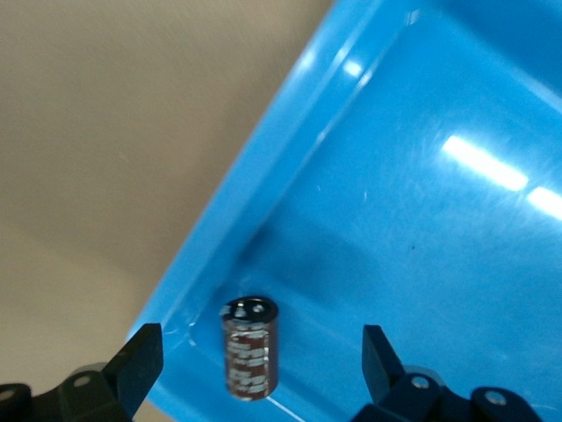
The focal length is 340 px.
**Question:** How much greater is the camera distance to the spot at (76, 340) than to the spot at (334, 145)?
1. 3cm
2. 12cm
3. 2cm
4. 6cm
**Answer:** 4. 6cm

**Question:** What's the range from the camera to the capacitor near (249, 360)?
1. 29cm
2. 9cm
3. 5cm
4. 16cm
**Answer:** 4. 16cm

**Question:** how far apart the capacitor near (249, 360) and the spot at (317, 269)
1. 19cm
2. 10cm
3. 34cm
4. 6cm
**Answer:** 4. 6cm

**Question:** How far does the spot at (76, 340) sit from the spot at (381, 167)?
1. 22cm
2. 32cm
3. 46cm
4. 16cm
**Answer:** 1. 22cm

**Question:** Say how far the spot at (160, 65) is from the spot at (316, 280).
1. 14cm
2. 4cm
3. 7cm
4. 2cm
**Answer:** 1. 14cm

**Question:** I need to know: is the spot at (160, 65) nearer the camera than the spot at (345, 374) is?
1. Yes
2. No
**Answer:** 1. Yes

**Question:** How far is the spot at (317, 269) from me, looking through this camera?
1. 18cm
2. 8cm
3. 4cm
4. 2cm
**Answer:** 1. 18cm

